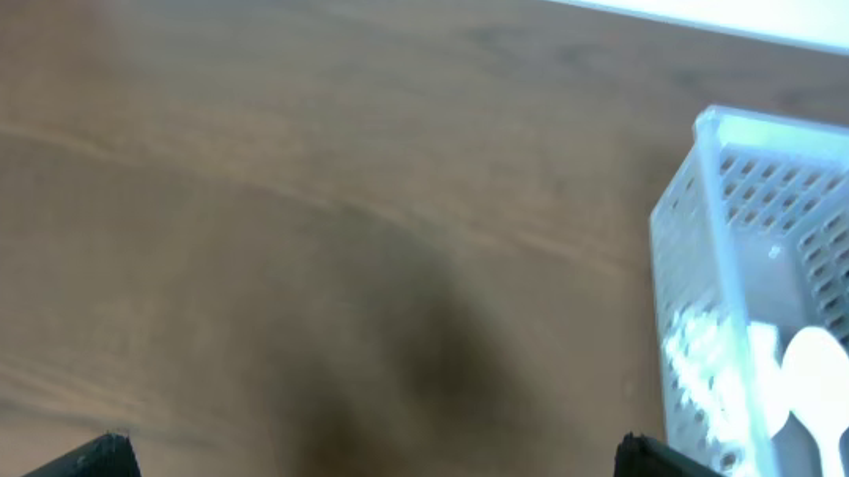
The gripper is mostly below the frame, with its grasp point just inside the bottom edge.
Give the straight-line distance between the white spoon at pixel (819, 375) and the tool tip. Use millimeters. Tell me briefly.
I'd put it at 333 mm.

